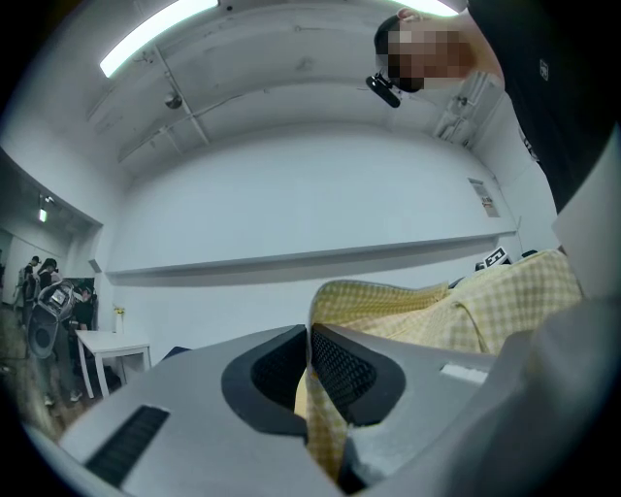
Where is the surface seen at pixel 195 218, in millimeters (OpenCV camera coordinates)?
(-999, -262, 1068)

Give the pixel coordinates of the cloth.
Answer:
[388, 311]

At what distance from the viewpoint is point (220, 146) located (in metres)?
1.383

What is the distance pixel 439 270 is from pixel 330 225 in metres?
0.976

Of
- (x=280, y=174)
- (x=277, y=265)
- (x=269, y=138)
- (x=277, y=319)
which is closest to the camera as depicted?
(x=277, y=319)

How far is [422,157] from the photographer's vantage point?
1244 mm

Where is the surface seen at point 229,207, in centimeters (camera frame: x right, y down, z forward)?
(-66.2, -34.2, 108.4)

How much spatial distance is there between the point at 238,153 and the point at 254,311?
1.538 meters

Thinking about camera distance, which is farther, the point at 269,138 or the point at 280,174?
the point at 269,138

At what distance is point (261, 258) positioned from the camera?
37.48 inches

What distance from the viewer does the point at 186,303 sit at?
0.977 m

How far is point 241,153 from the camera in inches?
51.05

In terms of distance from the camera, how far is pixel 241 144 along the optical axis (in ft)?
4.455

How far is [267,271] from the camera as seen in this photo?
3.404ft

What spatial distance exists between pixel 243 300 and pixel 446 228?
173.4 cm

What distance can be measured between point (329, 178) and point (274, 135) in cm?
92.4

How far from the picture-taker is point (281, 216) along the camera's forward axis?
1.032 meters

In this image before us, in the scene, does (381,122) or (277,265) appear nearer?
(277,265)
